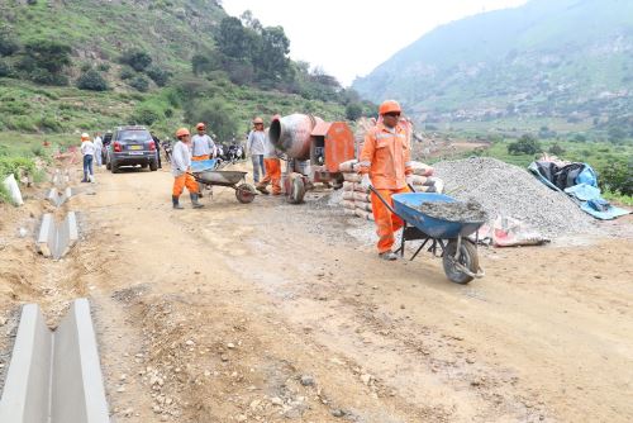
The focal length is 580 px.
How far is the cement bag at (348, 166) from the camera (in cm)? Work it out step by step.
Edge pixels: (339, 165), (358, 165)
Real size ≈ 35.2 cm
Size in pixels = 358 − 339 = 19 px
Depth = focal length × real size ÷ size in pixels = 580 × 35.2 ÷ 19 = 1074.5 cm
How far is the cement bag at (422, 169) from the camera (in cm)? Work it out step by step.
Edge pixels: (411, 167), (434, 171)
Real size ≈ 40.0 cm
Size in pixels = √((434 − 411)² + (171 − 167)²) = 23 px
Depth = focal length × real size ÷ size in pixels = 580 × 40.0 ÷ 23 = 1008.7 cm
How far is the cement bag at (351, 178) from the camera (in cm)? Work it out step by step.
Edge pixels: (343, 177), (361, 177)
Real size ≈ 31.7 cm
Size in pixels = 361 − 343 = 18 px
Depth = focal length × real size ÷ size in pixels = 580 × 31.7 ÷ 18 = 1021.4 cm
